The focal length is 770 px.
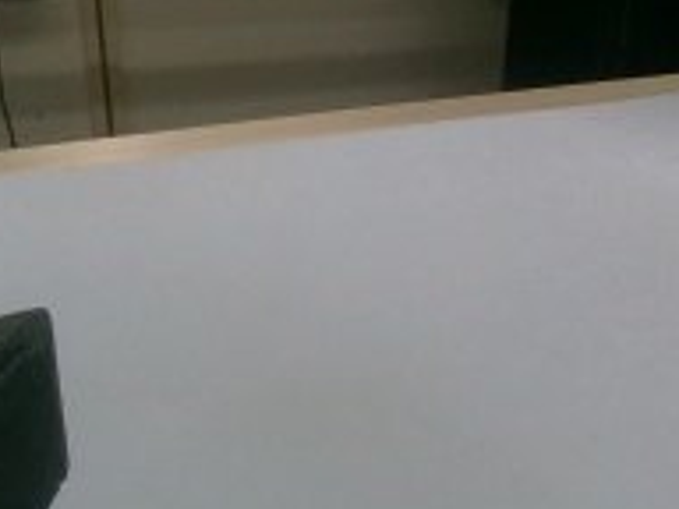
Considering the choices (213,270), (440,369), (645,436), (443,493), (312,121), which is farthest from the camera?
(312,121)

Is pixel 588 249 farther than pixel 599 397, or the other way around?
pixel 588 249

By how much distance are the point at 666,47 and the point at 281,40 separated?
74.6cm

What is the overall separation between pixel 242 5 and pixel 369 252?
132.9 cm

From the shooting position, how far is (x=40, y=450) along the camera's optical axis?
8.8cm

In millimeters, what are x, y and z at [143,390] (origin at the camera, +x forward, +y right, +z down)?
(241, -63, 43)

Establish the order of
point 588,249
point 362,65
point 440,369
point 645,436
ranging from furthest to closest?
1. point 362,65
2. point 588,249
3. point 440,369
4. point 645,436

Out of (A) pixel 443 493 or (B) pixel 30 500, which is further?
(A) pixel 443 493

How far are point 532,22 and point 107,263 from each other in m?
1.30

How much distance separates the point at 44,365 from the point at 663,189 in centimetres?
38.8

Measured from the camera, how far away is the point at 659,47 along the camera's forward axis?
142.4 cm

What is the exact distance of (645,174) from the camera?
430 millimetres

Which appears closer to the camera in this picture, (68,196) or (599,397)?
(599,397)

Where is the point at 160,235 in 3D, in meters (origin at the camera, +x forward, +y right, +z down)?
(0.334, -0.078, -0.008)

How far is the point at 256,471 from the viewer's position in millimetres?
213

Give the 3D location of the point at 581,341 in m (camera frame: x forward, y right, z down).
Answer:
(0.280, 0.088, 0.032)

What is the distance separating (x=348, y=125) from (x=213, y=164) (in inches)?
5.93

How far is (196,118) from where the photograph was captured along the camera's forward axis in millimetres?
1604

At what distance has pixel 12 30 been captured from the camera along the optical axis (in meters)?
1.33

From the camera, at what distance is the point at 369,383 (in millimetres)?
251

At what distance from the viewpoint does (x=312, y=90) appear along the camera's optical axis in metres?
1.71

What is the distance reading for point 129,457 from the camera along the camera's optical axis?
0.21m

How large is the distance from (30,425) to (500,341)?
0.21 meters
